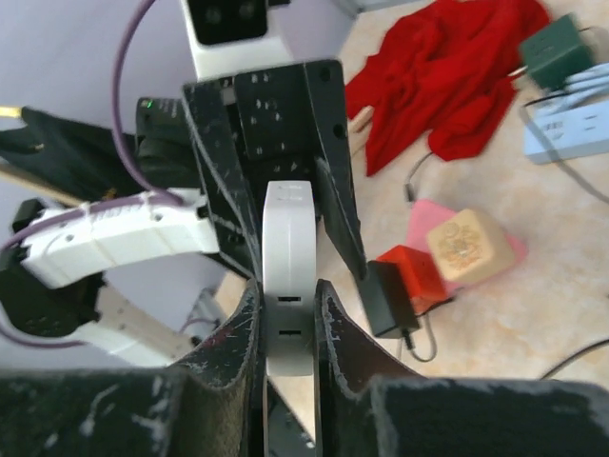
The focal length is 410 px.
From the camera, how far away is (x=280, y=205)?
0.426 feet

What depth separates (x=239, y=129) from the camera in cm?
22.9

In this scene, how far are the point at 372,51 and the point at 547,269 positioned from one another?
1.853ft

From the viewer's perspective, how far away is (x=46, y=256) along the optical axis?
1.198 feet

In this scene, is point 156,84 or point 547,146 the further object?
point 156,84

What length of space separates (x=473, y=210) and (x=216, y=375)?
0.363 metres

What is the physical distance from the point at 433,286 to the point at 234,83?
303 mm

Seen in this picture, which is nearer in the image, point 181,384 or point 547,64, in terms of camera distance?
point 181,384

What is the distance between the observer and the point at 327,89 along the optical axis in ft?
0.729

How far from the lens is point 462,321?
17.93 inches

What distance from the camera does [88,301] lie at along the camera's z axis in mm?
446

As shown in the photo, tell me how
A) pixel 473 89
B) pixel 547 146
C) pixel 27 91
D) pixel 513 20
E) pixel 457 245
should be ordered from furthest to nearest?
pixel 27 91 > pixel 473 89 > pixel 513 20 > pixel 547 146 > pixel 457 245

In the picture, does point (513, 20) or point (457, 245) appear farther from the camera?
point (513, 20)

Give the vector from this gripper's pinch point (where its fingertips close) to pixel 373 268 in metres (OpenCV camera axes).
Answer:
(0.070, 0.018, 0.252)

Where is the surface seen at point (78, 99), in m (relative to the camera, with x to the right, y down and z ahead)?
(-0.410, -0.234, 0.746)

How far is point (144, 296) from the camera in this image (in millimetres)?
914

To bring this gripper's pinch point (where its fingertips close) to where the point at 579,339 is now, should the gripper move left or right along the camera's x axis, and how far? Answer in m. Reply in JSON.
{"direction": "right", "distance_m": 0.250}

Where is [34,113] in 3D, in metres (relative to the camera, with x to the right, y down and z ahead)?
(-0.275, -0.117, 0.417)

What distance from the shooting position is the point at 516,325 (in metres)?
0.410

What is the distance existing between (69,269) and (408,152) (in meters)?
0.468

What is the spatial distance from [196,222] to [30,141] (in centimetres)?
36.8

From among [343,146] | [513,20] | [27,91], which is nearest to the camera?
[343,146]

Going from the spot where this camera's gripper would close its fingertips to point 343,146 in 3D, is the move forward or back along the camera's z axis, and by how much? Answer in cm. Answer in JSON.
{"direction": "forward", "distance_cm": 6.8}

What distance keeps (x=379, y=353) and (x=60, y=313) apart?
0.410 metres

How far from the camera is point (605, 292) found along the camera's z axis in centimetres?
36.1

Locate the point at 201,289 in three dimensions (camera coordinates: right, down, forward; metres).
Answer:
(-0.244, 0.145, 0.974)

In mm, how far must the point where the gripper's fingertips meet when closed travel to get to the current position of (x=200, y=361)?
71
